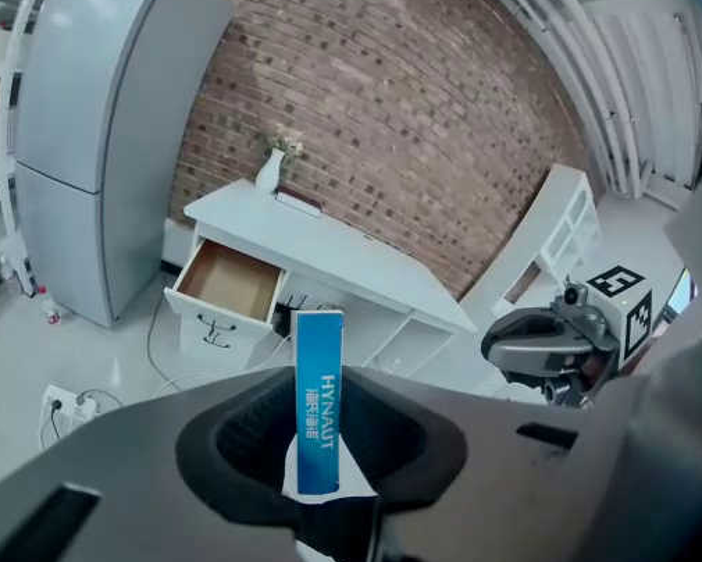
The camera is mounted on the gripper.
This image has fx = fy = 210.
Q1. Depth of the drawer at (x=230, y=278) from the viewer?
A1. 27.8 inches.

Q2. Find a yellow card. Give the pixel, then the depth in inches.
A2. Not found.

